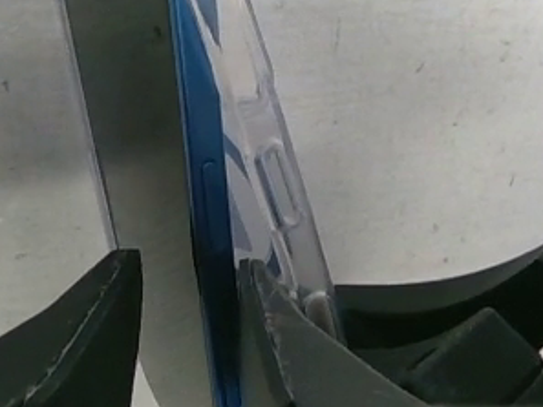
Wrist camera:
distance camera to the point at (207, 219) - 5.2 inches
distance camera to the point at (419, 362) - 4.5 inches
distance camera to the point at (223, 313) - 5.5 inches
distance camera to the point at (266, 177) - 5.3 inches
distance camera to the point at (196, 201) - 5.2 inches
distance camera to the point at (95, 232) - 8.1 inches
